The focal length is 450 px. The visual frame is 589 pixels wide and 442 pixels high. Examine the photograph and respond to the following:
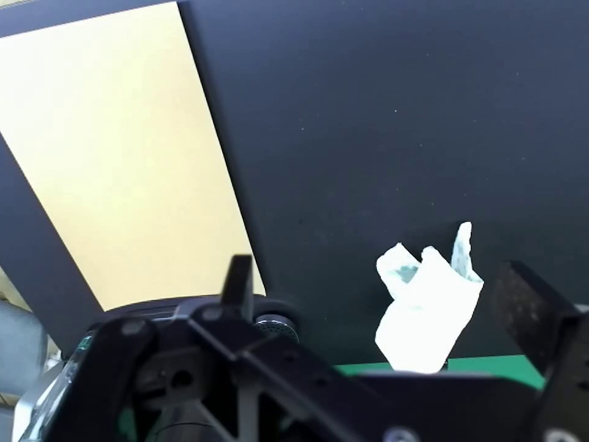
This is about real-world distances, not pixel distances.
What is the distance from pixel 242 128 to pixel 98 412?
54.1 centimetres

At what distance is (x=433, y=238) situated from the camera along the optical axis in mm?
675

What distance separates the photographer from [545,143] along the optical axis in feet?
1.900

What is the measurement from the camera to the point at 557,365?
0.092 meters

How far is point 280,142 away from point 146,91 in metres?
0.183

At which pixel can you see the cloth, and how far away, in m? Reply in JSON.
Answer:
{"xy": [427, 316], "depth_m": 0.564}

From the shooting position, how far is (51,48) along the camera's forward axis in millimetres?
554

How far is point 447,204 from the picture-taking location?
25.20 inches

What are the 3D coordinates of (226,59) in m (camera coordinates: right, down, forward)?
(-0.083, -0.196, 0.548)

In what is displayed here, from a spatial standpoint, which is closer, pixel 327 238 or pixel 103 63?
pixel 103 63

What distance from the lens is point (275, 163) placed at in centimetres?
62.4

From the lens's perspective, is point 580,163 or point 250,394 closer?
point 250,394

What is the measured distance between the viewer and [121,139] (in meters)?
0.618

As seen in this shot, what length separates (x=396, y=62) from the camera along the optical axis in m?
0.536

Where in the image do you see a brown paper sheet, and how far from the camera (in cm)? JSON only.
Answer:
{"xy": [110, 159], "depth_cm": 63.7}

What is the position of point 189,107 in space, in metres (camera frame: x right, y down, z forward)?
(-0.137, -0.147, 0.584)

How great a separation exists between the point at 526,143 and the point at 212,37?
0.414 meters

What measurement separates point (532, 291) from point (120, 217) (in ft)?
2.148

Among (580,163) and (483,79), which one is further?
(580,163)
